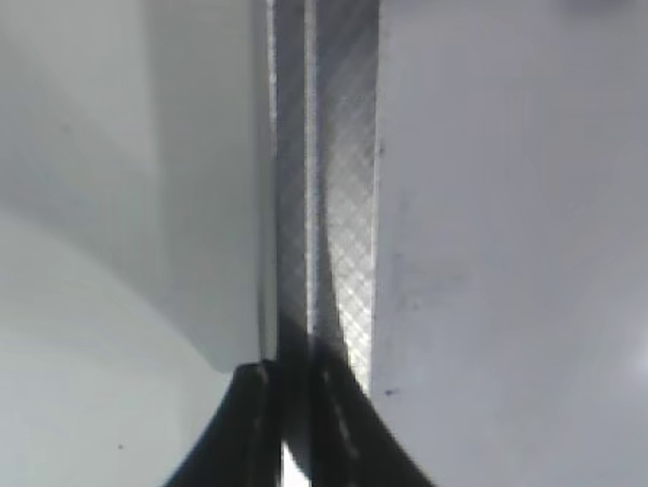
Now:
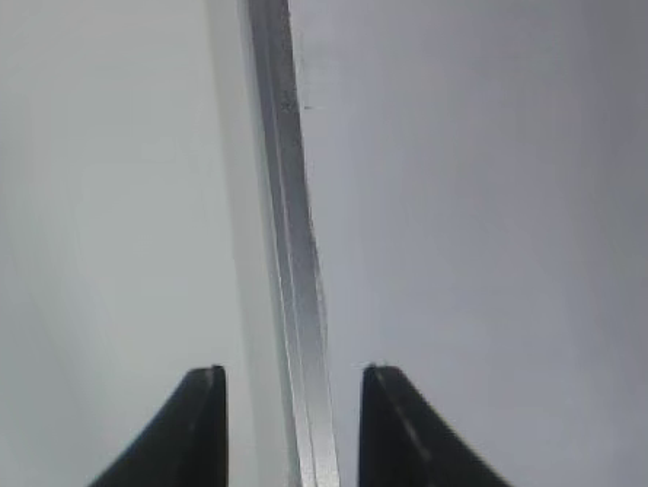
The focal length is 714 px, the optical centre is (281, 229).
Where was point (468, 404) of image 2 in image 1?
out of view
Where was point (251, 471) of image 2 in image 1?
out of view
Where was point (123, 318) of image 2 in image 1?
out of view
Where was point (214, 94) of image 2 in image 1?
[174, 328]
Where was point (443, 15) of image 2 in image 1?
out of view
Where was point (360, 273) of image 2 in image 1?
out of view
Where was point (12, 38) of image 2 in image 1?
out of view
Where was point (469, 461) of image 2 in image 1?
on the gripper
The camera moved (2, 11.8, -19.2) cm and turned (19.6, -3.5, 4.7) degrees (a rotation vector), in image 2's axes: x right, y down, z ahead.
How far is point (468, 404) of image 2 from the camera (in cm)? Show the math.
In image 1: out of view, so can't triangulate
Depth ≈ 33.0 cm
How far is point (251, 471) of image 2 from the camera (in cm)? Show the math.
In image 1: out of view, so can't triangulate
Depth ≈ 32.4 cm
